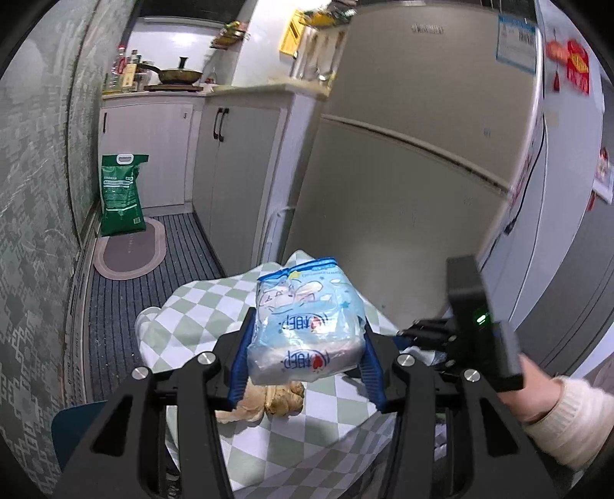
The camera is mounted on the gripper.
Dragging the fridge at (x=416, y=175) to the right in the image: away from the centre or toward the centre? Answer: Away from the centre
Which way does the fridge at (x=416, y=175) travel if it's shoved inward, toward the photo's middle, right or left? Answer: Left
